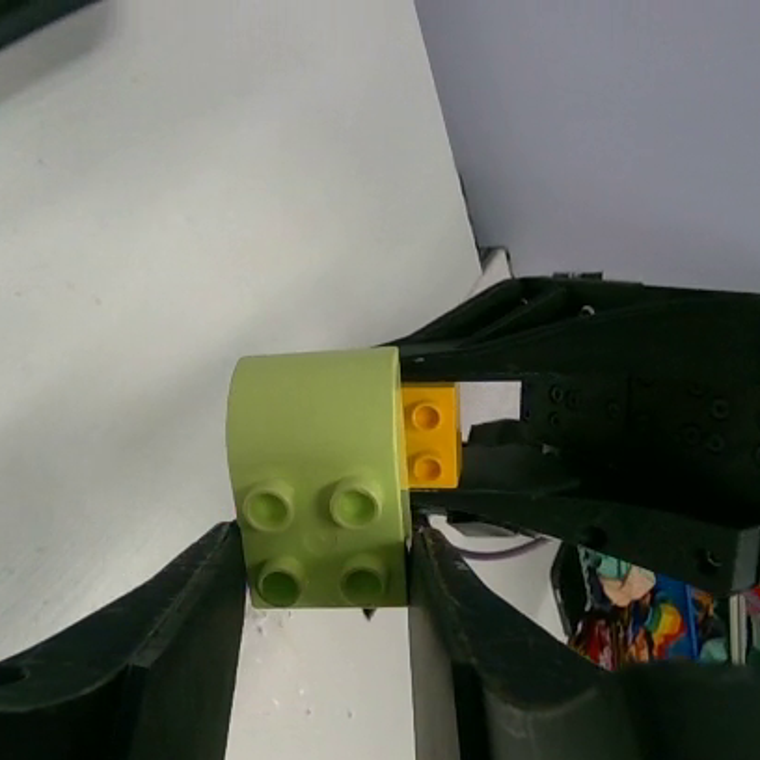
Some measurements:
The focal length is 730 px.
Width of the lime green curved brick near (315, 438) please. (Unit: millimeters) About 31 mm, judging by the image.
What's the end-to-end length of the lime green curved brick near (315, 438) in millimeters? Best guess, 48 mm.
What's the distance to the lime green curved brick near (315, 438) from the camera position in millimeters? Roughly 130 mm.
